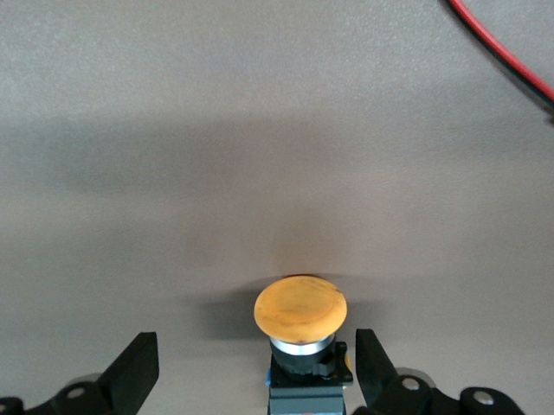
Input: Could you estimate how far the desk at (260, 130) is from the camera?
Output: 13.4 cm
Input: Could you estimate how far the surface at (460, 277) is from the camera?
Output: 15.5 cm
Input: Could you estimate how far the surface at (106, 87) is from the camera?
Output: 13.0 cm
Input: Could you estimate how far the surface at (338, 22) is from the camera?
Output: 12.1 cm
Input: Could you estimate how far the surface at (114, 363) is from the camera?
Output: 12.1 cm
